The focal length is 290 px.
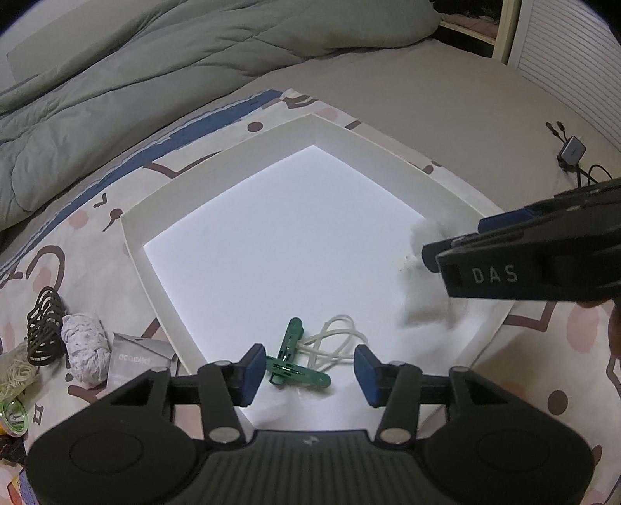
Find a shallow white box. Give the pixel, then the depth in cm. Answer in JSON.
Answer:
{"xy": [217, 163], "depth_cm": 30.0}

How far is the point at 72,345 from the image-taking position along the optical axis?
0.644 ft

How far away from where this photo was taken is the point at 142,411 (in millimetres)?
62

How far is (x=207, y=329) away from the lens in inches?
9.53

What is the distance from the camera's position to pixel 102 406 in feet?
0.199

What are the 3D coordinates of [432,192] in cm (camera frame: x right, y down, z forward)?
(12.4, -9.2, 26.7)

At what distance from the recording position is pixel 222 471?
0.158ft

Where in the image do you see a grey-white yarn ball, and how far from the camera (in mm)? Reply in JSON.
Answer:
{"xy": [84, 350], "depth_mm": 198}

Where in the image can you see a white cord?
[338, 334]

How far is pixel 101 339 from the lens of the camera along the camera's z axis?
22.0 centimetres

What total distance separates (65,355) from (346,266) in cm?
31.8

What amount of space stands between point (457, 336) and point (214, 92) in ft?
2.009

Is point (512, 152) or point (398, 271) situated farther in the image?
point (512, 152)

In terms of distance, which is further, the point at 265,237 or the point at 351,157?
the point at 351,157

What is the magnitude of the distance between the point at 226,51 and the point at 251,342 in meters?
0.611

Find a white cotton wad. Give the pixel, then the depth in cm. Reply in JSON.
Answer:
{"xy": [427, 295], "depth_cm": 24.0}

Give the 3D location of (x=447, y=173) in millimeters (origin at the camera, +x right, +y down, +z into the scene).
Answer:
(165, -133, 305)

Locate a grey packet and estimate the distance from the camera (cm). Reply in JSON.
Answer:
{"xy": [136, 361], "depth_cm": 20.8}

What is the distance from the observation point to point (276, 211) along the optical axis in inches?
12.04

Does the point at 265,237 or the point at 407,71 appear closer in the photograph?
the point at 265,237

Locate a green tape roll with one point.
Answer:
[14, 416]

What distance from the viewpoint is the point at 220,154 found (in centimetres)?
29.5

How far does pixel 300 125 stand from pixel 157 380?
1.129 feet
